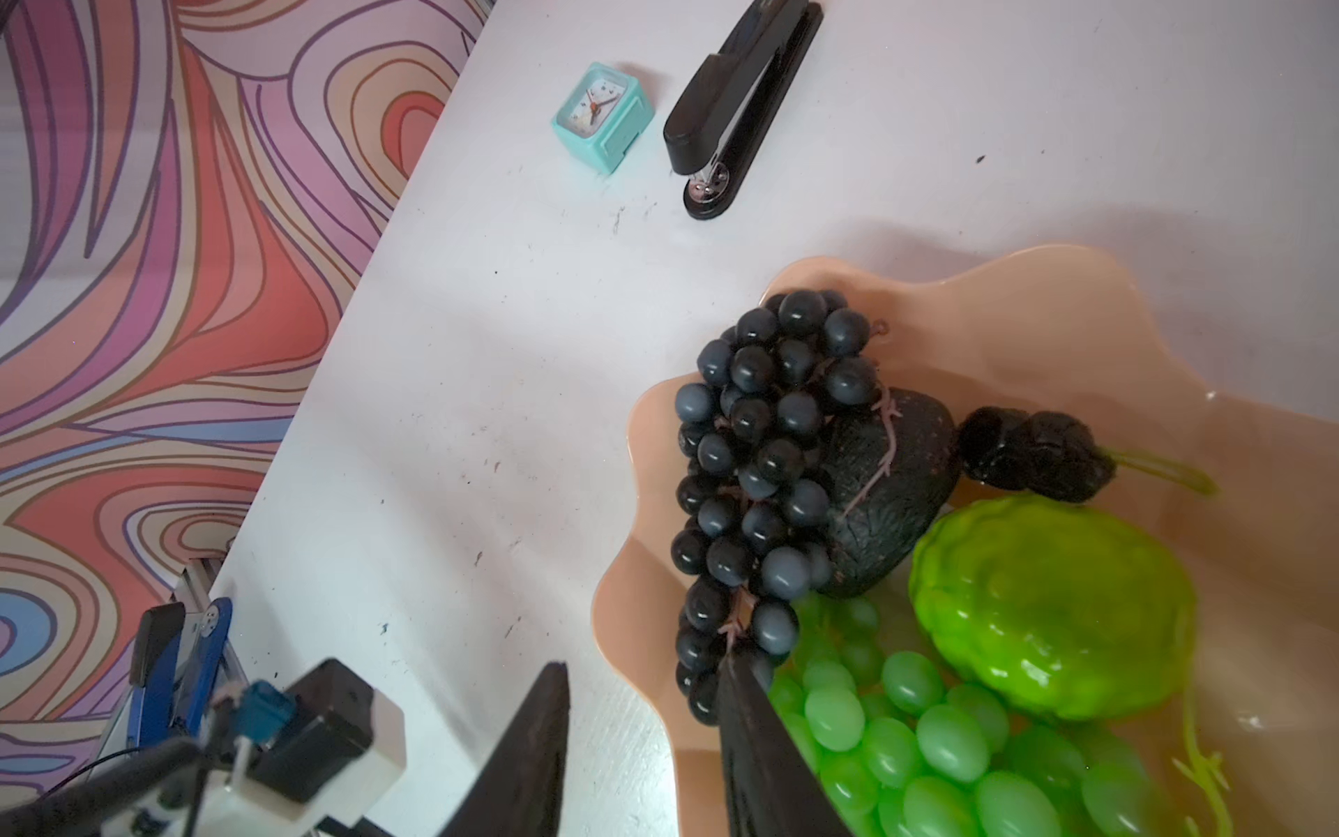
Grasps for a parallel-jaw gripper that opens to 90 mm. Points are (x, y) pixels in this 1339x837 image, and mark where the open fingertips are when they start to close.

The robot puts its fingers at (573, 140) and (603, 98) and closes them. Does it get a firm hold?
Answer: No

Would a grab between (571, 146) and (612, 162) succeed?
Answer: No

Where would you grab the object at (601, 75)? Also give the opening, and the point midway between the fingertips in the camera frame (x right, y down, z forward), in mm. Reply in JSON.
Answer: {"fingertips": [[573, 174], [644, 83]], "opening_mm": 86, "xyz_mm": [-29, -216, 378]}

